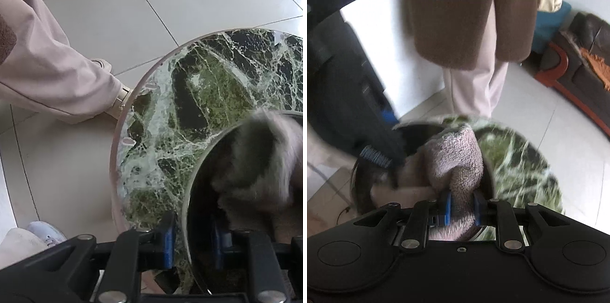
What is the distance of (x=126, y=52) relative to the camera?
0.829m

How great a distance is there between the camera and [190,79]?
0.735ft

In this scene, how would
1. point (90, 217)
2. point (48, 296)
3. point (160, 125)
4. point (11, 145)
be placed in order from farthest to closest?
point (11, 145), point (90, 217), point (160, 125), point (48, 296)

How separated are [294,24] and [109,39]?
2.243 ft

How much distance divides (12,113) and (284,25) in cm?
99.6

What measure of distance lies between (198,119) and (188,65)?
0.178 feet

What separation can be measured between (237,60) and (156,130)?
0.332ft

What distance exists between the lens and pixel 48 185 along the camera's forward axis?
700mm

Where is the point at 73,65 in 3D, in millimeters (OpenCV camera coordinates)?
(-169, -178, 537)

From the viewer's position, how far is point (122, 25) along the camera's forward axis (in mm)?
875

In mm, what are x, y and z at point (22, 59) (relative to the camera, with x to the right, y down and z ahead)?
(-228, -158, 415)

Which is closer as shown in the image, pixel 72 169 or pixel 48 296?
pixel 48 296

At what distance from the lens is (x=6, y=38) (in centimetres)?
33.7

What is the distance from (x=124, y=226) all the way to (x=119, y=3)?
3.147 feet

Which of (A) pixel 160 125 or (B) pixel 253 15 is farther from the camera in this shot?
(B) pixel 253 15

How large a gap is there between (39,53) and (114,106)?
11.50 inches

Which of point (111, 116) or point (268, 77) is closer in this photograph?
point (268, 77)

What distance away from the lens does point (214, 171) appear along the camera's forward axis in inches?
5.31

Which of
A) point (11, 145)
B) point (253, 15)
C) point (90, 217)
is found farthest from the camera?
point (253, 15)

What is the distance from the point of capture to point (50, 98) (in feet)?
1.733

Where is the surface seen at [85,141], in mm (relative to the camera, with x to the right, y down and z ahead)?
(-184, -28, 734)

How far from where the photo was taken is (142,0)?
3.002 feet

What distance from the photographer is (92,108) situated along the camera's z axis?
0.652 meters
